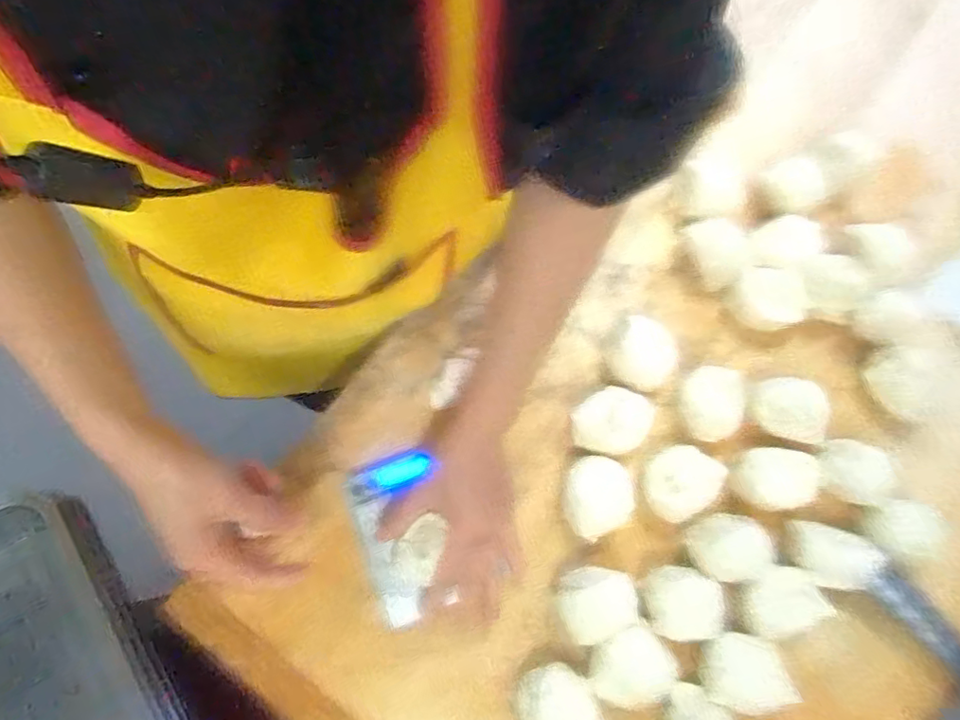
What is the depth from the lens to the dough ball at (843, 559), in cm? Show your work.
Opposite edges: (790, 538), (886, 566)
Physical size across the line of sight ≈ 8.0 cm
Apparent size = √((886 - 790)² + (566 - 538)²) = 100 px
Focal length ≈ 560 px
Depth = focal length · physical size / apparent size = 560 · 8.0 / 100 = 44.8 cm
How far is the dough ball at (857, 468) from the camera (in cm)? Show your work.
Opposite edges: (822, 472), (895, 472)
Physical size across the line of sight ≈ 6.0 cm
Apparent size = 895 - 822 = 73 px
Depth = focal length · physical size / apparent size = 560 · 6.0 / 73 = 46.0 cm
